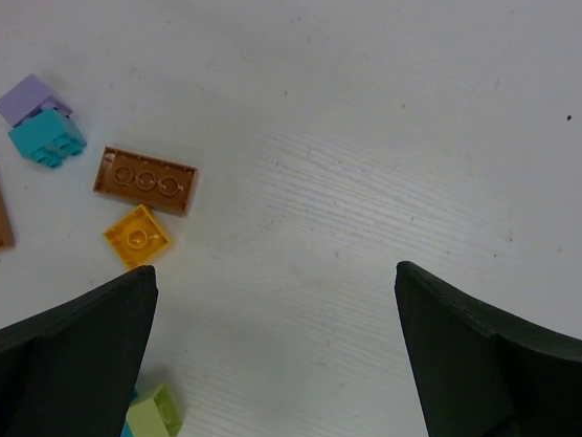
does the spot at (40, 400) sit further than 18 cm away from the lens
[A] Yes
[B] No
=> B
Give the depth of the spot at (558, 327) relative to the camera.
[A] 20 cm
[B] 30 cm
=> B
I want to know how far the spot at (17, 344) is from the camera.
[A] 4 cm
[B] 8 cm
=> B
